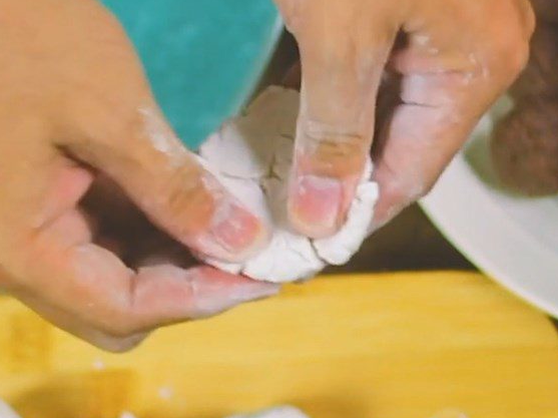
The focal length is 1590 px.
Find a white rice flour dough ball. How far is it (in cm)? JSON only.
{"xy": [266, 190], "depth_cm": 45.2}
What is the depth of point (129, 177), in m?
0.410
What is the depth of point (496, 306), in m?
0.529
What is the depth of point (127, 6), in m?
0.637
